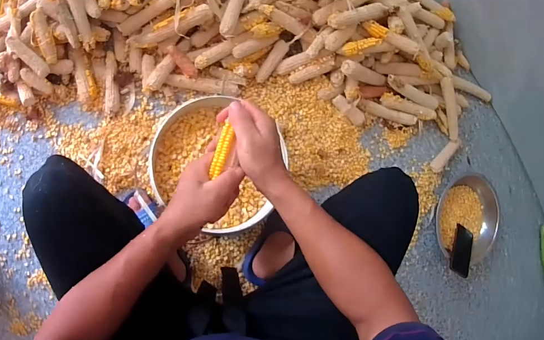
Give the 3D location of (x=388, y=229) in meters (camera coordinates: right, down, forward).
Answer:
(0.165, 0.083, 0.462)

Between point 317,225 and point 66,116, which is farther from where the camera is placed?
point 66,116

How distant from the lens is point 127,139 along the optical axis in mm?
798

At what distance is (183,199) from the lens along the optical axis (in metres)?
0.407

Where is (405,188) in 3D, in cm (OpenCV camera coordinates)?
(19.5, 2.7, 47.3)

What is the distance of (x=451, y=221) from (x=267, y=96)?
686mm

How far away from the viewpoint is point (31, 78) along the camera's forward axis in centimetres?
70.0

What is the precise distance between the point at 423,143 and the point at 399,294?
741 mm

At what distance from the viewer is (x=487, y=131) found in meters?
1.092

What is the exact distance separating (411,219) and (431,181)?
0.605 metres

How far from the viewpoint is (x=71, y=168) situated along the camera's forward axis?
405 mm

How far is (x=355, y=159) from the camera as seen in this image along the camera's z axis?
92.7cm

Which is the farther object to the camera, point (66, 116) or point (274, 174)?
point (66, 116)

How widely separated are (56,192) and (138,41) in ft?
1.744

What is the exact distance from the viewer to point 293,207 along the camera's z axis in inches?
17.01

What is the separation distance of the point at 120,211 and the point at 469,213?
1019 mm

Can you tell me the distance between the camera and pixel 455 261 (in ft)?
2.933

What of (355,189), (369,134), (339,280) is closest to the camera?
(339,280)

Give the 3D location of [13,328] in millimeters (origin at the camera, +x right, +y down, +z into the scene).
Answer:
(-699, 451, 675)

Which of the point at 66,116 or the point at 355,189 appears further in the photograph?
the point at 66,116

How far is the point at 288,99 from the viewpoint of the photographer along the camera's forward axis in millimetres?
905

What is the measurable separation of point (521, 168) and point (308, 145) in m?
0.948

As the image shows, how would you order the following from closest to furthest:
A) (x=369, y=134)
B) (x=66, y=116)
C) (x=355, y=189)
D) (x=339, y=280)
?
(x=339, y=280) → (x=355, y=189) → (x=66, y=116) → (x=369, y=134)
